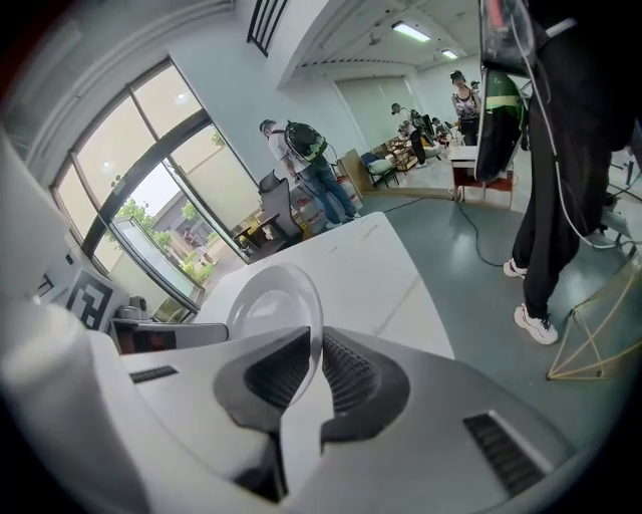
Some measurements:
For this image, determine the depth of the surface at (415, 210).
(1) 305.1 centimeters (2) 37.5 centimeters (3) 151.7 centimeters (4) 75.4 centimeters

3

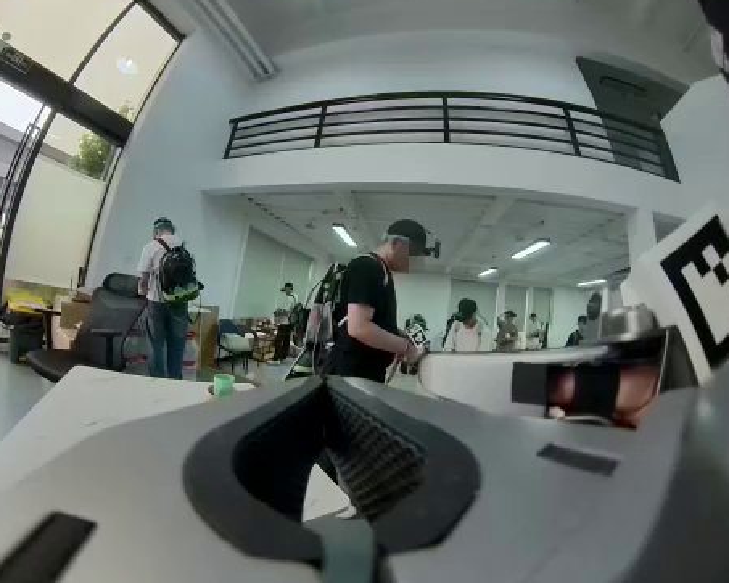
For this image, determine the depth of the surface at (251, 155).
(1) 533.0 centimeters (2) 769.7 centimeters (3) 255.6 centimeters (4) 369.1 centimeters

3

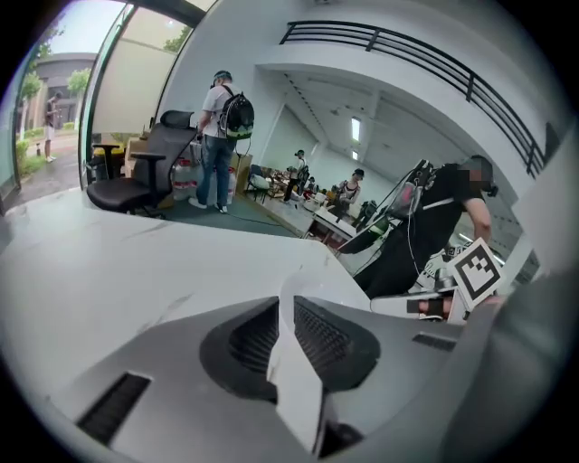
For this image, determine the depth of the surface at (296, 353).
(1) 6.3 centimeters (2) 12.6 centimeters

2

